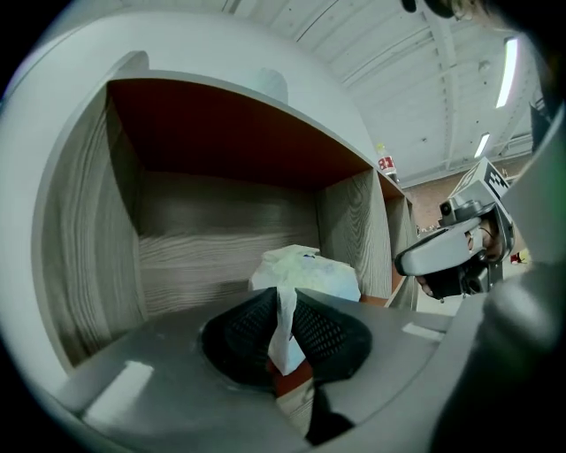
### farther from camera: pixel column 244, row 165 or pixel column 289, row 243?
Pixel column 289, row 243

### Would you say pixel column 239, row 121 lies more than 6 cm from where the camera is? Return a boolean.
True

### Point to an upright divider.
column 349, row 234

